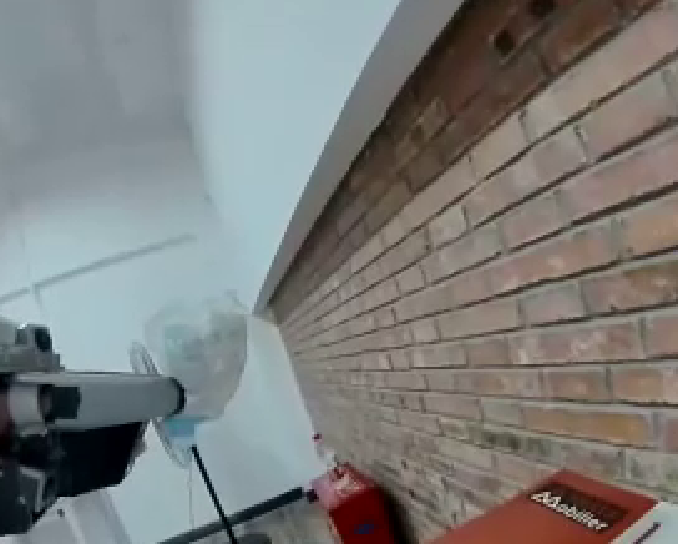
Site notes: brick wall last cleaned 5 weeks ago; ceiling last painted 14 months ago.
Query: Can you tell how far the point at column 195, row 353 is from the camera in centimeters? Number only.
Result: 21.9
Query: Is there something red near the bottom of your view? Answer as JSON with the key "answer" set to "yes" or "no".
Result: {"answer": "yes"}
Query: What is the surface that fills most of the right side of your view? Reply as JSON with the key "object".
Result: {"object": "brick wall"}
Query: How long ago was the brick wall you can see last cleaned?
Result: 5 weeks ago
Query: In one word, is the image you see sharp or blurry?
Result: Blurry
